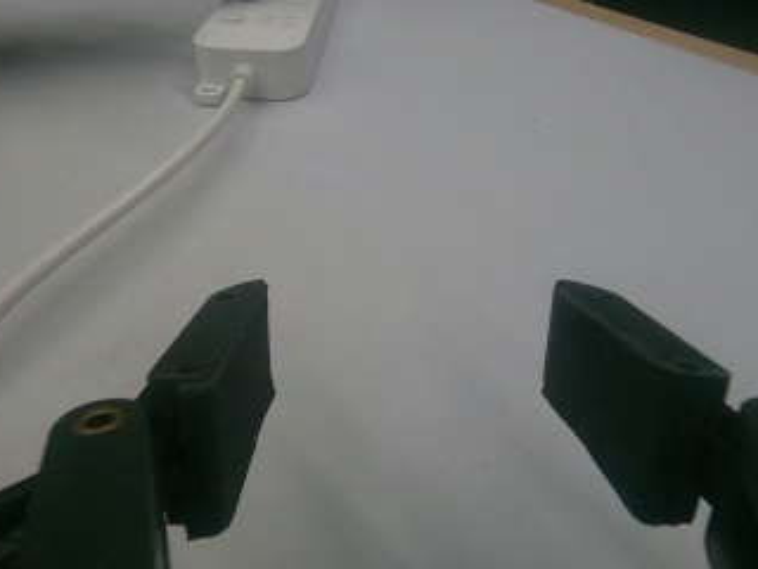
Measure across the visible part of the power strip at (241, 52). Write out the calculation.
Physical size ~ 7.5 cm
Opposite edges: (197, 52), (320, 52)
Apparent size = 320 - 197 = 123 px
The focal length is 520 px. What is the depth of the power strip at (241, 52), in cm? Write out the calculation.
Distance = focal length * physical size / apparent size = 520 * 7.5 / 123 = 31.7 cm
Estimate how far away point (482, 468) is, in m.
0.154
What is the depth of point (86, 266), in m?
0.209
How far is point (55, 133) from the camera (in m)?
0.280
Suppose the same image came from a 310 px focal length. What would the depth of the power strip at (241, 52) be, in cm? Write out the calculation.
Distance = focal length * physical size / apparent size = 310 * 7.5 / 123 = 18.9 cm
